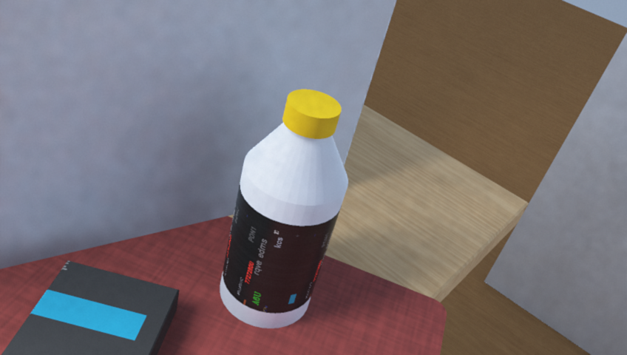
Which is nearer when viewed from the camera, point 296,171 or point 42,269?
point 296,171

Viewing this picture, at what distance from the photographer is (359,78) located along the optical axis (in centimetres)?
44.2

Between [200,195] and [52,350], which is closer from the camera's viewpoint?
[52,350]

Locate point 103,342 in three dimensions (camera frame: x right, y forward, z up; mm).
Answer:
(-115, 317, -90)

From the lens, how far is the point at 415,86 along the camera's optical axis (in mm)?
2475

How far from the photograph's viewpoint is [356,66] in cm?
43.2

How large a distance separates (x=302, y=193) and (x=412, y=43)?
2.686 m

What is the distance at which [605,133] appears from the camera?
4.069 feet

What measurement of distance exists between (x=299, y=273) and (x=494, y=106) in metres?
2.311

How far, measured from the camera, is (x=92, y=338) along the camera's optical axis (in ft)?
1.043

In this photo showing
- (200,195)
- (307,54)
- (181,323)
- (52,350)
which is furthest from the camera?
(200,195)

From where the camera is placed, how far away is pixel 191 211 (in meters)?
0.430

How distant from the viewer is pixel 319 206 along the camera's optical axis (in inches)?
12.62

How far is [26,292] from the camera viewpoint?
0.356m

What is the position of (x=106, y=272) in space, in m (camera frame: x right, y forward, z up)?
(-0.127, 0.356, -0.058)

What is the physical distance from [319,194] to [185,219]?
0.492ft
